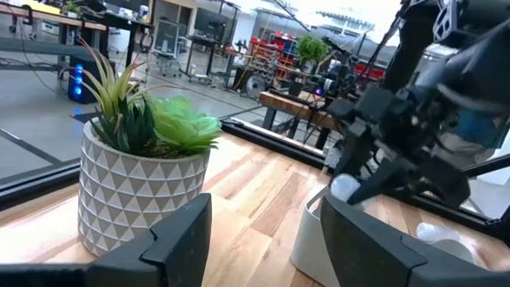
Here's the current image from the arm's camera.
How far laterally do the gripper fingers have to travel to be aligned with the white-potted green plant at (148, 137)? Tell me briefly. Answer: 4.0 inches left.
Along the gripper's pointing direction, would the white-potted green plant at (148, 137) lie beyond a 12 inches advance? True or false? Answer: False
